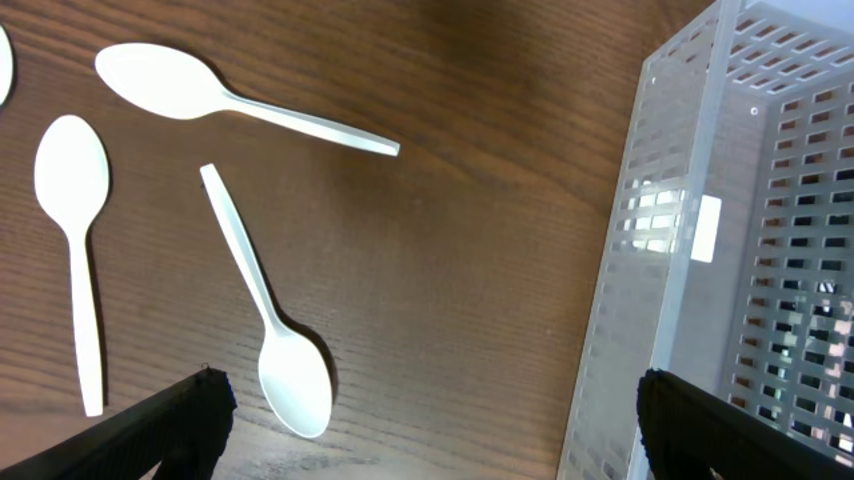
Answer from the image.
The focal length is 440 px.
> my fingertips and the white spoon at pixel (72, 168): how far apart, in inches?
Approx. 10.3 in
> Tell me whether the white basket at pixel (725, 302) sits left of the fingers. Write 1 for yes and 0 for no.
0
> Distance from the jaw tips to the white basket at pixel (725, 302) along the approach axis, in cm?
Approx. 18.0 cm
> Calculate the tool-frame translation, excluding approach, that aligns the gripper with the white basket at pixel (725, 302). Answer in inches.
Right 8.1 in, then down 3.8 in
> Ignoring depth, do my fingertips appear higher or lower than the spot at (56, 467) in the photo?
Higher
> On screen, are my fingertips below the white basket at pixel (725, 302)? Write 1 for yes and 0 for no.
1
